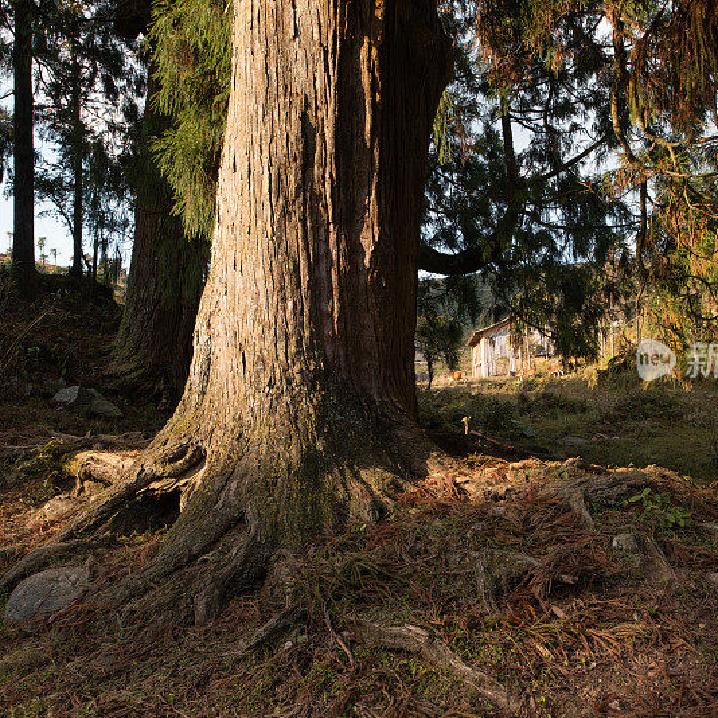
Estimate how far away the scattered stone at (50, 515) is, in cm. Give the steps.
Opposite edges: (27, 528), (78, 499)
True size ≈ 33.7 cm
Size in pixels = √((78 − 27)² + (528 − 499)²) = 59 px
Focal length ≈ 560 px
Distance from the camera = focal length × true size ÷ size in pixels = 560 × 33.7 ÷ 59 = 319.9 cm
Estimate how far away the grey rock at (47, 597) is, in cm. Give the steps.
Opposite edges: (6, 606), (88, 578)
True size ≈ 35.5 cm
Size in pixels = √((88 − 6)² + (606 − 578)²) = 87 px
Distance from the camera = focal length × true size ÷ size in pixels = 560 × 35.5 ÷ 87 = 228.5 cm
